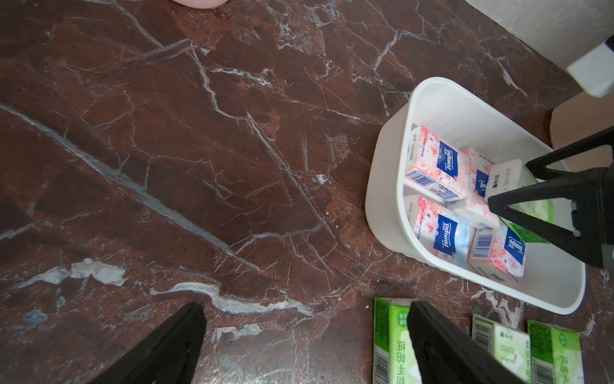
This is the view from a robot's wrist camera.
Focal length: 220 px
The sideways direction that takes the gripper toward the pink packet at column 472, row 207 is right.
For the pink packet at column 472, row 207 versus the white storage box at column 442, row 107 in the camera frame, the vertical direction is down.
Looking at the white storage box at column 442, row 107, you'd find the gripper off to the left in this shot.
